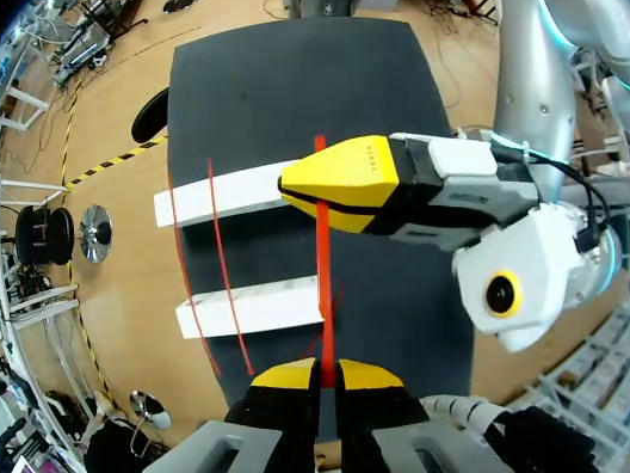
Of the spot at pixel 149,161 and the spot at pixel 289,245, the camera is farther from the spot at pixel 149,161.
Of the spot at pixel 405,90 and the spot at pixel 174,283, the camera is closer to the spot at pixel 405,90.
Of the pair the spot at pixel 387,301 and the spot at pixel 154,240, the one farther out is the spot at pixel 154,240.
The distance between the camera and the spot at pixel 208,397 comes out to 1.28m.
As the crow flies, the spot at pixel 154,240 to the spot at pixel 387,301 is 1.30m.
